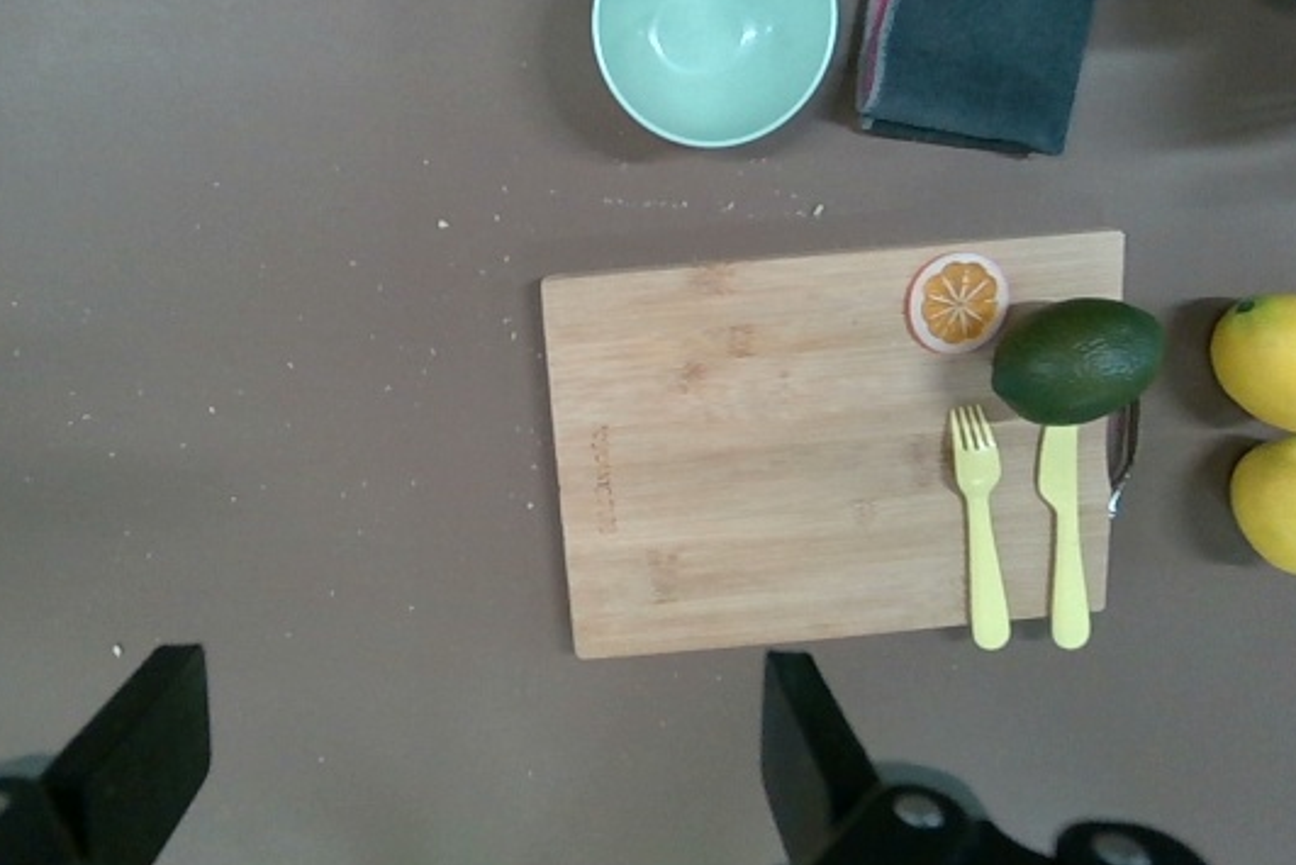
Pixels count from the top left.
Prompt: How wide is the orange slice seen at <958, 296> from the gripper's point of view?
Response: approx. 57 mm

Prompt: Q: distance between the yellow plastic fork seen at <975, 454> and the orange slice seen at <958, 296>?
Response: approx. 93 mm

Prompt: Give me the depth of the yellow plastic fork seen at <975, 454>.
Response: approx. 541 mm

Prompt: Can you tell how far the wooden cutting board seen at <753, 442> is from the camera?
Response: approx. 550 mm

